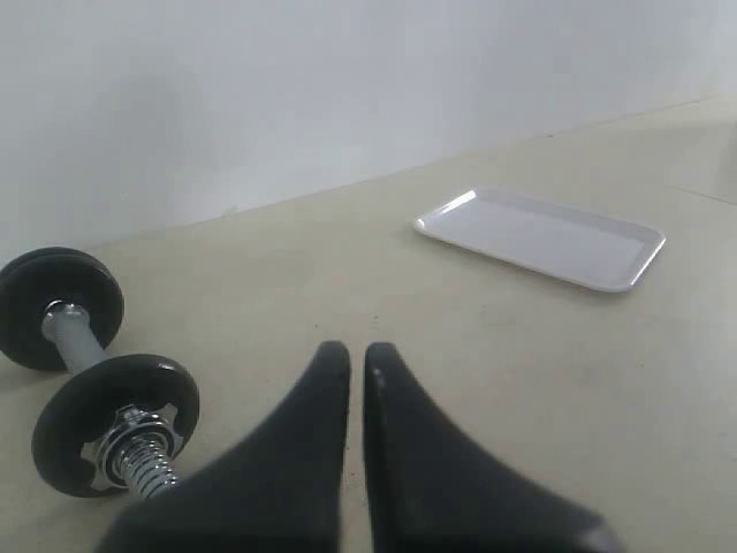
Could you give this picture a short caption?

A dumbbell and a shallow white tray rest on a plain beige surface in front of a robot gripper.

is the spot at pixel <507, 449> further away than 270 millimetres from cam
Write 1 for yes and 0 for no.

1

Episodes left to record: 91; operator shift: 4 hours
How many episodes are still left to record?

There are 91 episodes left to record.

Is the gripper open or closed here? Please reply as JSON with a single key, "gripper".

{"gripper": "closed"}

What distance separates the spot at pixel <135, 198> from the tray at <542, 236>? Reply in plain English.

Straight line: 419 millimetres.

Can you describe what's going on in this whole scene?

A beige surface stretches out in front of a pale wall, with a dumbbell with black plates on the left and an empty white tray toward the back right. Two dark, blurry gripper fingers reach in from the bottom, nearly touching each other. Nothing seems to be held at the moment.

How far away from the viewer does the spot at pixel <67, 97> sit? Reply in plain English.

It's roughly 483 millimetres from the lens.

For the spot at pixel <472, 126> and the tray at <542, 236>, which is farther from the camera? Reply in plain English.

The spot at pixel <472, 126>.

